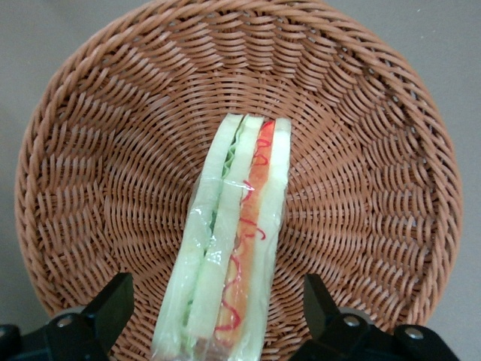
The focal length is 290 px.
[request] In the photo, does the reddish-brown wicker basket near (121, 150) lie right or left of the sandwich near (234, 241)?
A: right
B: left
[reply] B
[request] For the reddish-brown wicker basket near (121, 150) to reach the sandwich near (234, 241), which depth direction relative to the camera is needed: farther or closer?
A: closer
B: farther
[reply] A
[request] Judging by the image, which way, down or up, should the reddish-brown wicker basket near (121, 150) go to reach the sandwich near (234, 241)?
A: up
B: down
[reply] B
